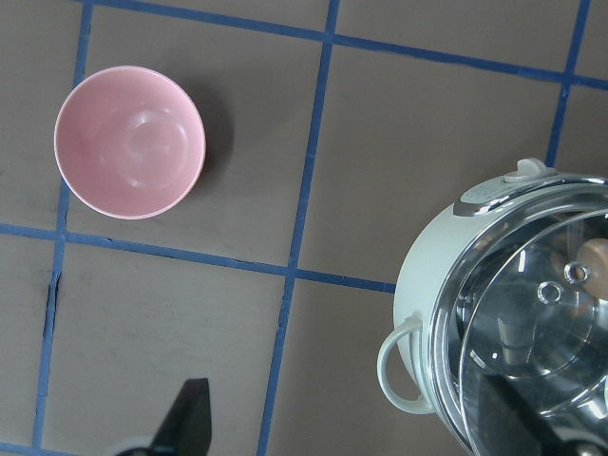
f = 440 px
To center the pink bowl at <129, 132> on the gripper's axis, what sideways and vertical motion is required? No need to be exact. Left 19 centimetres, up 12 centimetres
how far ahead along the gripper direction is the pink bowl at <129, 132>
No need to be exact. 29 centimetres
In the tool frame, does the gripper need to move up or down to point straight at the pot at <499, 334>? Down
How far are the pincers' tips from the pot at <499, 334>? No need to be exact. 30 centimetres
